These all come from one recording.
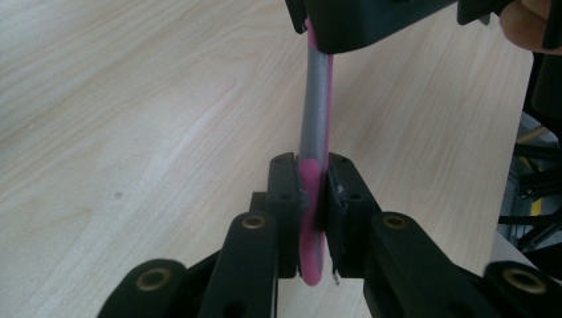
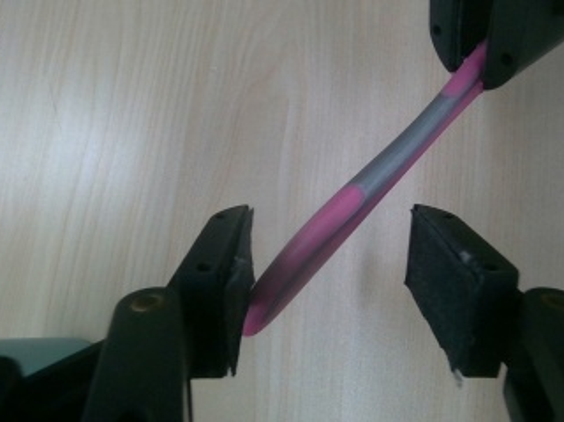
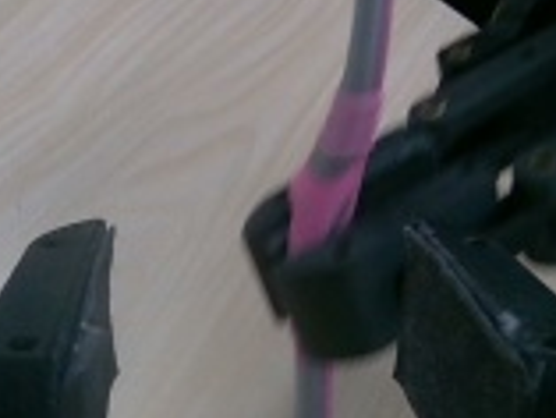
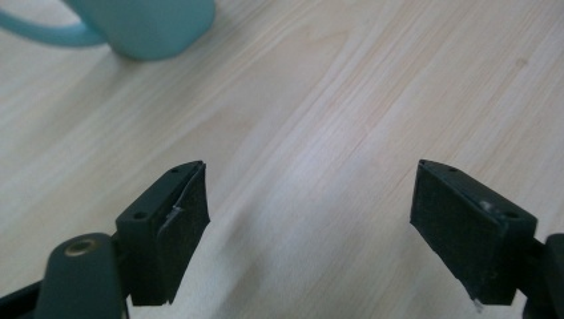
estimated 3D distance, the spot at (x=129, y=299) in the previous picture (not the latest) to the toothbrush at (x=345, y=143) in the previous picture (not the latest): 16.7 cm
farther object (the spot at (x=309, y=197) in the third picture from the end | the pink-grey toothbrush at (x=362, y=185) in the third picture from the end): the spot at (x=309, y=197) in the third picture from the end
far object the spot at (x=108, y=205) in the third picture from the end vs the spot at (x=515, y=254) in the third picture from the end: the spot at (x=108, y=205) in the third picture from the end
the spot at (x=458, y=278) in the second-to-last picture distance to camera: 8.8 cm
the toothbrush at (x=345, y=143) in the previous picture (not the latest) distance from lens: 11.6 cm
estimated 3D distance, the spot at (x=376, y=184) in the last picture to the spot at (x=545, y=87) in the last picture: 10.3 cm
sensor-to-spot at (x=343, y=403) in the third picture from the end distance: 16.1 cm
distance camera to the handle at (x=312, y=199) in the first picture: 8.5 cm
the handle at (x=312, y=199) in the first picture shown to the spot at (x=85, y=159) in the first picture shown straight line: 13.0 cm
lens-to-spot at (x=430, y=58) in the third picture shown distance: 44.1 cm
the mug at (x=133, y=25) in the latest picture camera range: 14.6 cm
